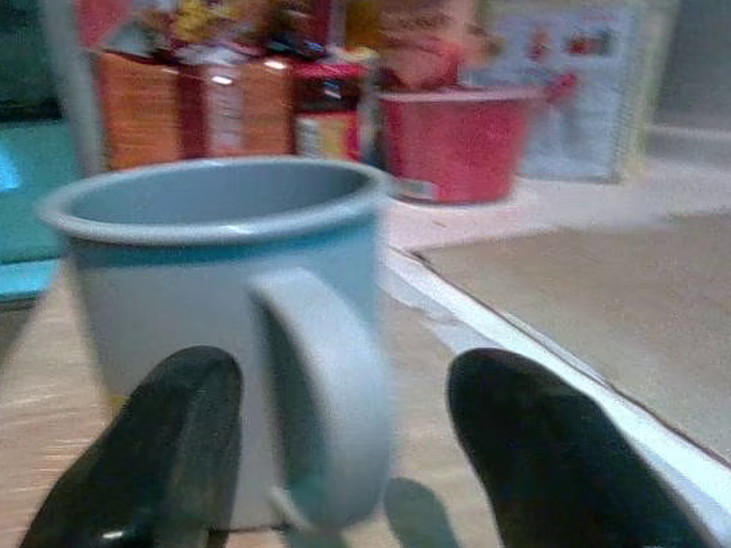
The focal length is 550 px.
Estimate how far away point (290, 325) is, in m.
0.10
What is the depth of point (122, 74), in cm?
43.7
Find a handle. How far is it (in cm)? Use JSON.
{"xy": [328, 364], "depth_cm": 9.1}
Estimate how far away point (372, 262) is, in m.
0.13
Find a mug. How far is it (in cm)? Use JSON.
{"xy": [245, 257], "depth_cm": 10.2}
